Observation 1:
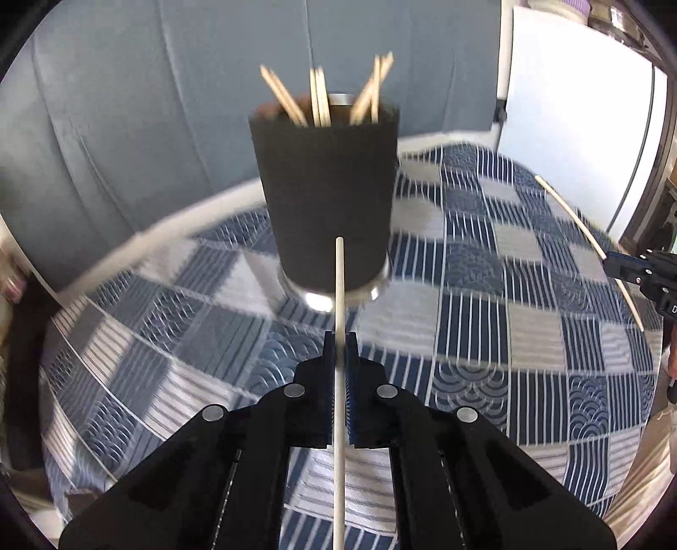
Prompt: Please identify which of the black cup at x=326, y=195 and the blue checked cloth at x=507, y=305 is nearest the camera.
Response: black cup

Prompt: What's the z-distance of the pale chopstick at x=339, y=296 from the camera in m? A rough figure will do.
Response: 0.15

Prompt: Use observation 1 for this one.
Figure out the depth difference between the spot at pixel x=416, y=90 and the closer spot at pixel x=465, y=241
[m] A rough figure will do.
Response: 0.13

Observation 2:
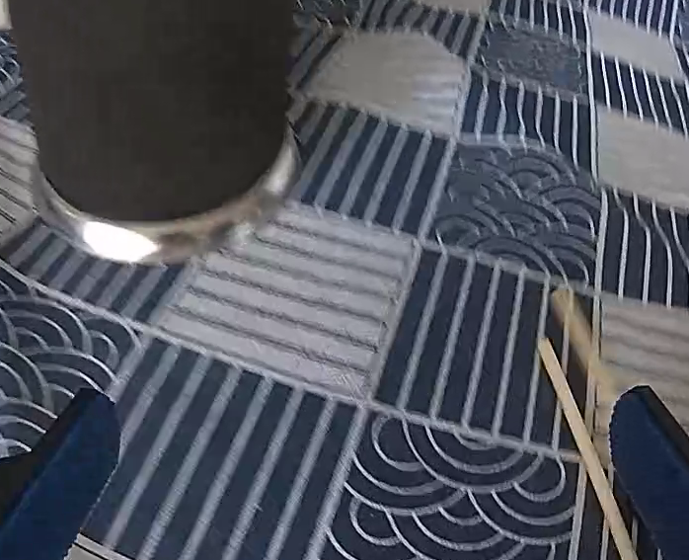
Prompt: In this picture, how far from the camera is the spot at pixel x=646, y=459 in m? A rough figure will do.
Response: 0.10

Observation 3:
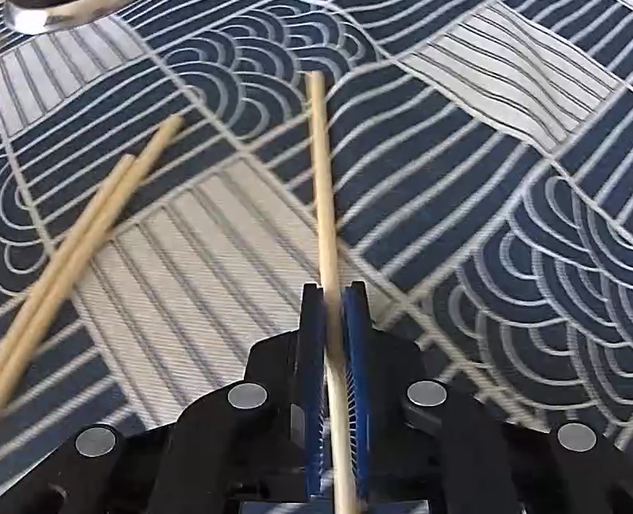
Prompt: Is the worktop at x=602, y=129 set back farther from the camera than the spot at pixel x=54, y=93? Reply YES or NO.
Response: NO.

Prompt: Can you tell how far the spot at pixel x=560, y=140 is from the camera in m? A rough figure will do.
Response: 0.16

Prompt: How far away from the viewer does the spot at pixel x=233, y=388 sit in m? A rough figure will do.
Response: 0.08

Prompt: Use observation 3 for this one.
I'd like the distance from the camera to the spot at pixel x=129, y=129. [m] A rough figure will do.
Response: 0.17

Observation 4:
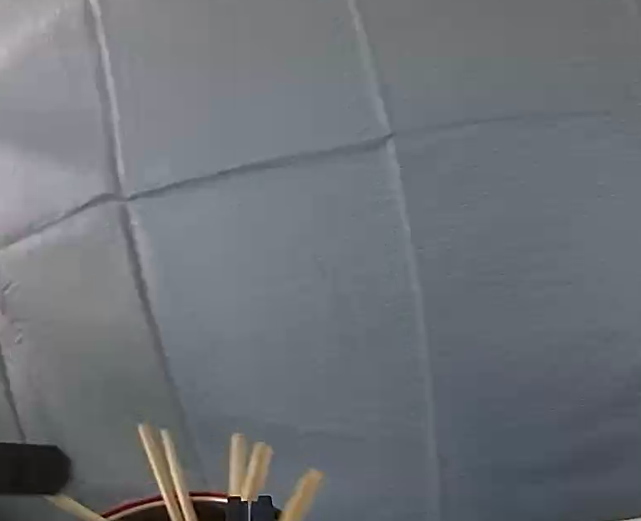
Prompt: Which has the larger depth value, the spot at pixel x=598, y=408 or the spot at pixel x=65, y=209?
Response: spot at pixel x=65, y=209

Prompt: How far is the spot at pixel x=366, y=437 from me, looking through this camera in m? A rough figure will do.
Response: 0.36

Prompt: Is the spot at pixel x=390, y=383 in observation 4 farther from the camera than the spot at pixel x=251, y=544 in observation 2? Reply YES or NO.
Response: YES.

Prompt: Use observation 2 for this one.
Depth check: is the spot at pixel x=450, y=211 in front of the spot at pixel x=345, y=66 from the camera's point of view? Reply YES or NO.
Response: YES.

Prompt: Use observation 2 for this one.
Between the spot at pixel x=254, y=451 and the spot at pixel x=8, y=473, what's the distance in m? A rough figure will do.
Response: 0.10

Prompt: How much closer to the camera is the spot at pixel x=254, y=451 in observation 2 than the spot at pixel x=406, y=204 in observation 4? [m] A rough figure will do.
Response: 0.17

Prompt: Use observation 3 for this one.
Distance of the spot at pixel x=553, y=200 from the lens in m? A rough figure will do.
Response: 0.15

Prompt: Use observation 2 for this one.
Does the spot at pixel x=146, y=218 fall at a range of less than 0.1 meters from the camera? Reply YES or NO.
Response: NO.

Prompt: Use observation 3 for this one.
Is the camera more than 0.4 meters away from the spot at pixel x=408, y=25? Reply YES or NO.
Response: NO.

